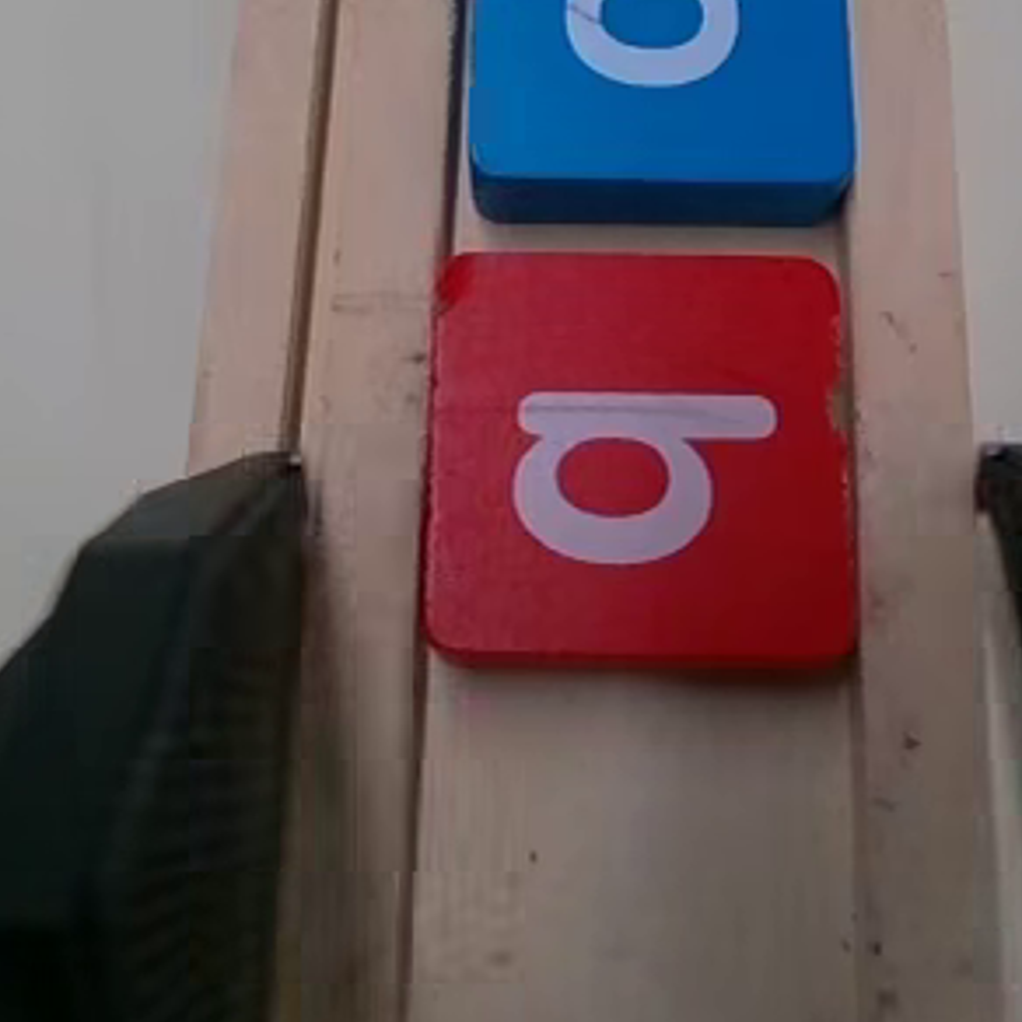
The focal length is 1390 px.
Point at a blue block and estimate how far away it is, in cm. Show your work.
Location: (659, 36)
Opposite edges: (474, 38), (845, 38)
Size in pixels = 845 - 474 = 371 px
True size ≈ 2.9 cm
Distance from the camera = focal length · true size / size in pixels = 1390 · 2.9 / 371 = 10.9 cm
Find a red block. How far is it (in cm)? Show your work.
Location: (638, 505)
Opposite edges: (432, 463), (845, 463)
Size in pixels = 845 - 432 = 413 px
True size ≈ 2.9 cm
Distance from the camera = focal length · true size / size in pixels = 1390 · 2.9 / 413 = 9.8 cm
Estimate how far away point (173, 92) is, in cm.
12.5
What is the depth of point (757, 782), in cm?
9.3
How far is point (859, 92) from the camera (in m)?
0.114
